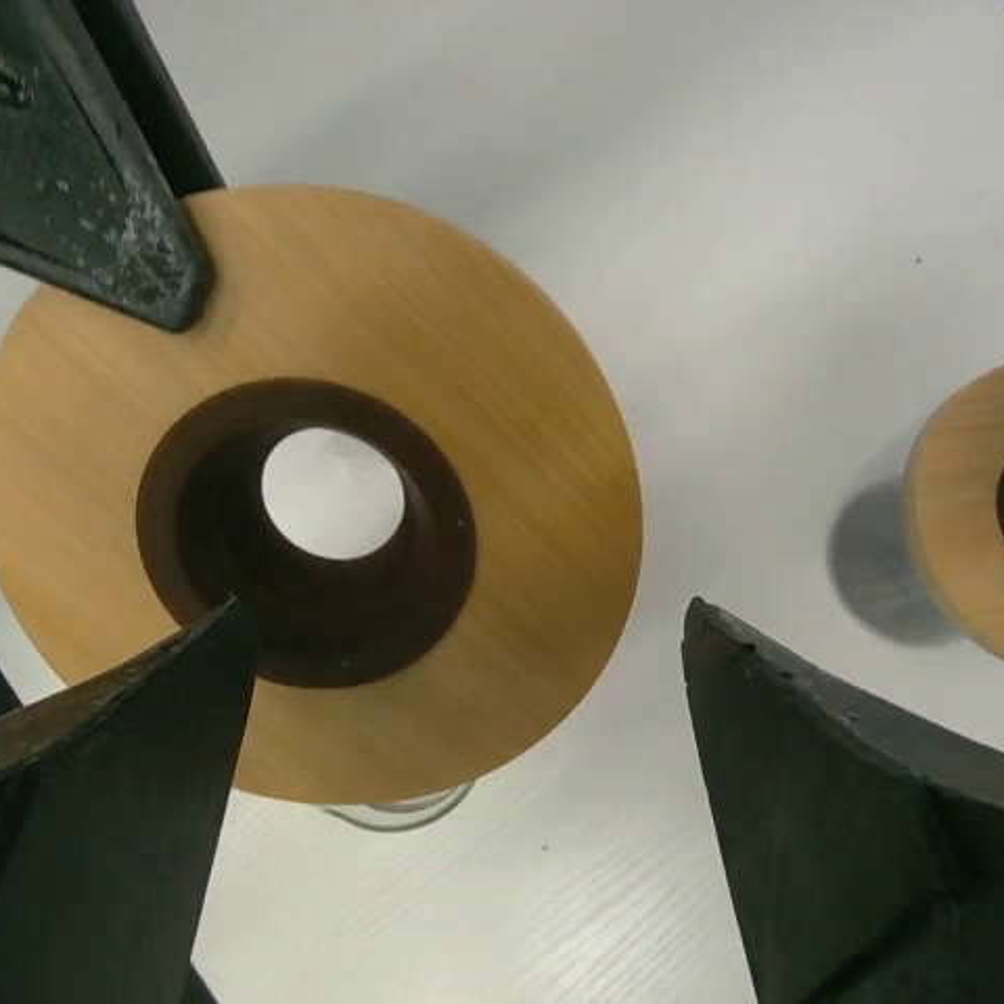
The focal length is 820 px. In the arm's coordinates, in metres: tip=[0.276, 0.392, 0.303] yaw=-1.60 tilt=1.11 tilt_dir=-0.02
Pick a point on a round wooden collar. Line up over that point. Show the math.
Round wooden collar: pixel (419, 659)
Going straight down, the gripper lands at: (470, 620)
Offset right in the picture ≈ -0.009 m
Offset up in the picture ≈ -0.007 m
Picture right, in the arm's axes = (cos(yaw), sin(yaw)) = (cos(-1.60), sin(-1.60)) = (-0.029, -1.000)
Picture up, in the arm's axes = (-sin(yaw), cos(yaw)) = (1.000, -0.029)
Move = offset right × picture right + offset up × picture up = -0.009 × (-0.029, -1.000) + (-0.007) × (1.000, -0.029) = (-0.007, 0.009) m
Goal = tip + move = (0.276, 0.392) + (-0.007, 0.009) = (0.269, 0.401) m
Distance to move = √((-0.007)² + 0.009²) = 0.011 m
Lined up to begin with (within 0.02 m)? 0.011 < 0.02, so yes
